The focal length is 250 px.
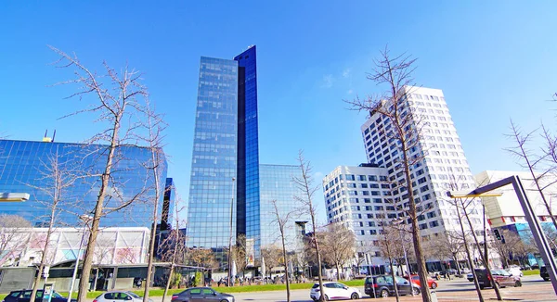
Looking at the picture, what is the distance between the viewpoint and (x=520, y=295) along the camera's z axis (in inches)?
738

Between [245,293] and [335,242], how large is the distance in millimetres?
26209

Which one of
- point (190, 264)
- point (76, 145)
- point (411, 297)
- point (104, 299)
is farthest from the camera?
point (190, 264)

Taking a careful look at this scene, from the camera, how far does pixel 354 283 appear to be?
35469mm

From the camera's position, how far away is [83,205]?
9.78 m

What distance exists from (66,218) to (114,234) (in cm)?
3305

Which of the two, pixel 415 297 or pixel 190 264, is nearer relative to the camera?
pixel 415 297

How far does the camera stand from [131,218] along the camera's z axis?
8992 millimetres

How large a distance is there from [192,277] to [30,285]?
22.2 m

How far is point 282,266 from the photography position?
79.6 meters

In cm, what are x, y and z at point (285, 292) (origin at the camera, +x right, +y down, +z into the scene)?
(94, 1903, 3412)

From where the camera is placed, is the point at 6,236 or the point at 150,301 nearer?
the point at 150,301

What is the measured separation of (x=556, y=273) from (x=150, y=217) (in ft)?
52.7

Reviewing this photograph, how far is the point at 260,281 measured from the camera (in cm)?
5247

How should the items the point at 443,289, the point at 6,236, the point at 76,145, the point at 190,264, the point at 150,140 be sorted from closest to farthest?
the point at 76,145
the point at 150,140
the point at 443,289
the point at 6,236
the point at 190,264

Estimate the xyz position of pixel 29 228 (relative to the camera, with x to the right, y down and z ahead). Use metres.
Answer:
(-43.81, 13.63, 44.62)

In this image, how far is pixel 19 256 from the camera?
138ft

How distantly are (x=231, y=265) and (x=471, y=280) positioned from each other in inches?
1370

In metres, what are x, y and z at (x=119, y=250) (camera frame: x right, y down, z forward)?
(-32.65, 20.46, 52.06)

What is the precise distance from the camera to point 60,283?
35.3m

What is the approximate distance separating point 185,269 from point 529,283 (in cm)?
5123

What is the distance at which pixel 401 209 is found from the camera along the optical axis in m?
10.1

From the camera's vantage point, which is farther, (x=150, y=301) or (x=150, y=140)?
(x=150, y=301)
